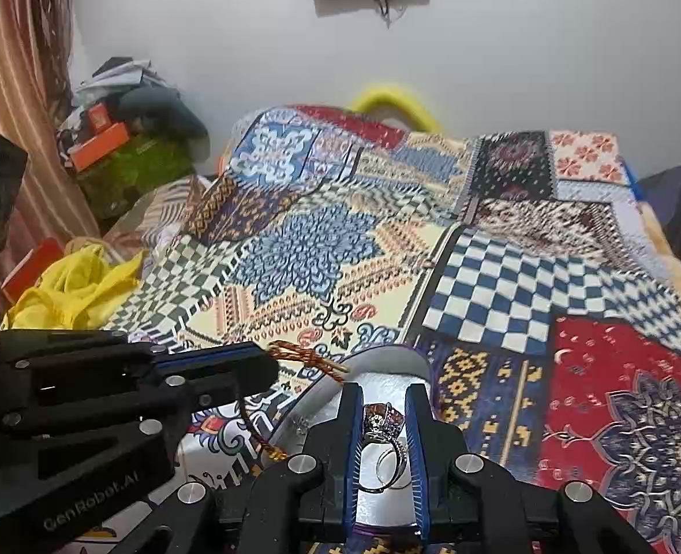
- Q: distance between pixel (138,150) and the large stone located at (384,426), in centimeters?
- 168.6 cm
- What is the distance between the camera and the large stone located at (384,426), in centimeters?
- 12.1 cm
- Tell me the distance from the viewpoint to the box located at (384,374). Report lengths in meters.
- 0.190 m
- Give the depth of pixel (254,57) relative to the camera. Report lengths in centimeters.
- 126.2 cm
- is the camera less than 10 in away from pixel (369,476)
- yes
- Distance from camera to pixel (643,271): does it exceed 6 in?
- yes
